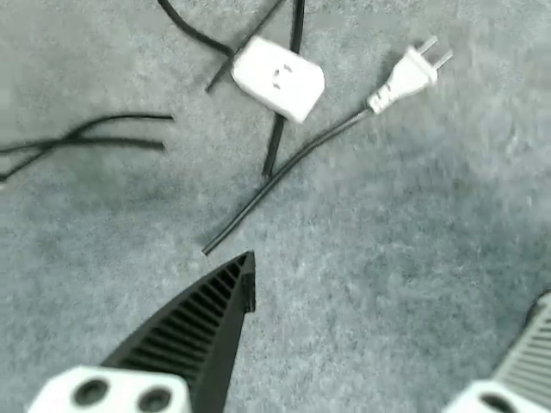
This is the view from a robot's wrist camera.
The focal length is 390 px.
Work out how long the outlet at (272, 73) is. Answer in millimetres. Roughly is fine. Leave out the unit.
52

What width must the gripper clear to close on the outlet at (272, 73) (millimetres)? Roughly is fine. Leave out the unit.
32

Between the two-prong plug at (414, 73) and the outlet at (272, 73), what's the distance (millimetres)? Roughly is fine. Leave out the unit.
80

